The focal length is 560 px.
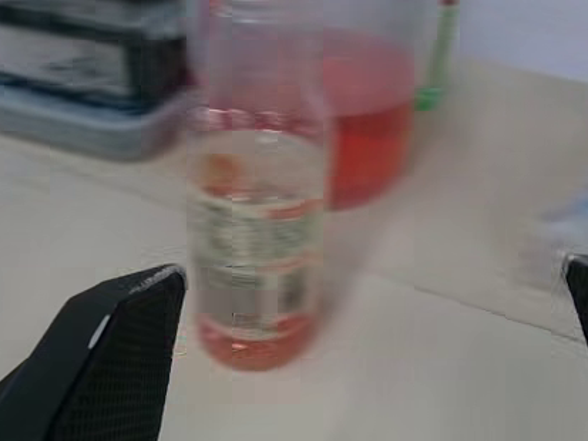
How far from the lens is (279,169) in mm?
212

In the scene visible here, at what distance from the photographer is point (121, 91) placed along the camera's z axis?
0.399 metres

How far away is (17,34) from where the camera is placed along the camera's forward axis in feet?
1.289

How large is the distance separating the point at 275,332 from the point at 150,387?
180mm

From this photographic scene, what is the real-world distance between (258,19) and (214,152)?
0.051 m

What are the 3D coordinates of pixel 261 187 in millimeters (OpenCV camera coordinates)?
(-12, -13, 213)

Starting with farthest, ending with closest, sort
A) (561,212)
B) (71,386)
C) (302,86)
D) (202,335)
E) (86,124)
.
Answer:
(86,124), (561,212), (202,335), (302,86), (71,386)

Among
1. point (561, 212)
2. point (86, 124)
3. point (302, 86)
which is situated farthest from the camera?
point (86, 124)

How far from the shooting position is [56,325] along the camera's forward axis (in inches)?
2.81

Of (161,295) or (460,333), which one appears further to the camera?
(460,333)

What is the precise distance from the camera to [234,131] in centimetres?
20.5

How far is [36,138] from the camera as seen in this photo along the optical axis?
42.3cm

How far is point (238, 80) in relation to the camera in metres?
0.199

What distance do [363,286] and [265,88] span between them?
163 mm

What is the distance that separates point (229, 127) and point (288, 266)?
0.067 m

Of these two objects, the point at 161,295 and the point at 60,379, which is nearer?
the point at 60,379

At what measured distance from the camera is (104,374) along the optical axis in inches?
2.69

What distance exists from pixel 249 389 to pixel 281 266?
7.0cm

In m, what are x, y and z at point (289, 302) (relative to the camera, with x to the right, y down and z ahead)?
(-0.002, 0.037, 0.255)

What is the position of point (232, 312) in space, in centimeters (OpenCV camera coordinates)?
(-2.7, 4.1, 24.8)

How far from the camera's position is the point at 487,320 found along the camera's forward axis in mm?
312

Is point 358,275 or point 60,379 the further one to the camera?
point 358,275

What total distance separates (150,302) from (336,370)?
21.1 cm
